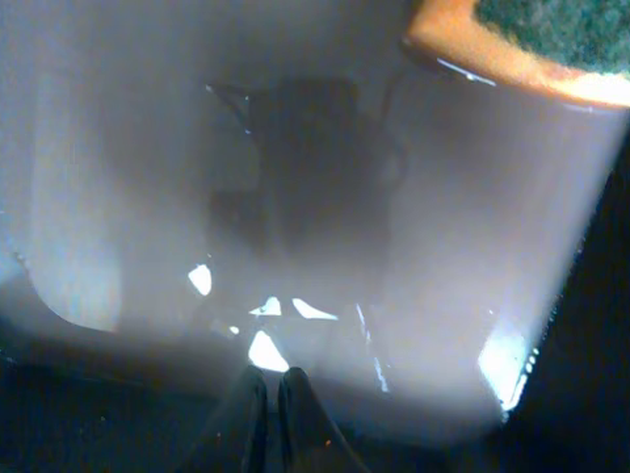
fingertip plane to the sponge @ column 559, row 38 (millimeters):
18
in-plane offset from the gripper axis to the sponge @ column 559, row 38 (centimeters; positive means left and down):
(-5.6, -7.1)
